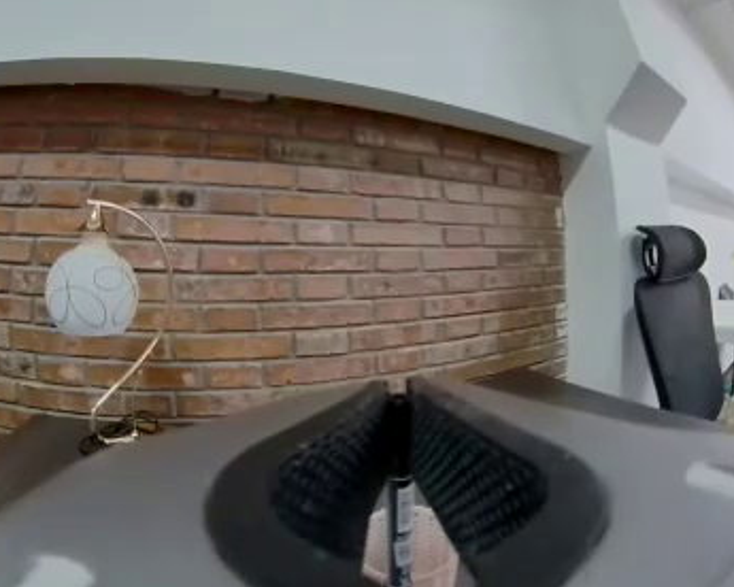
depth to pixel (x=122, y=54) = 38 cm
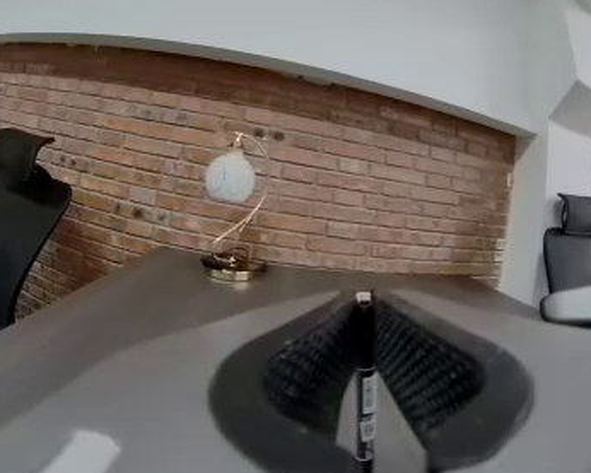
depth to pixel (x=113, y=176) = 86 cm
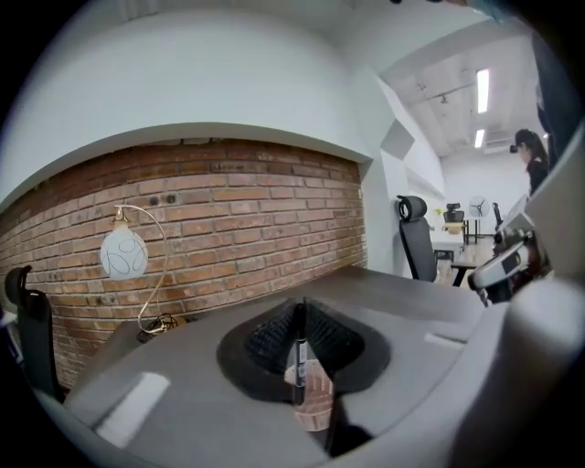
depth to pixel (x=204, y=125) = 35 cm
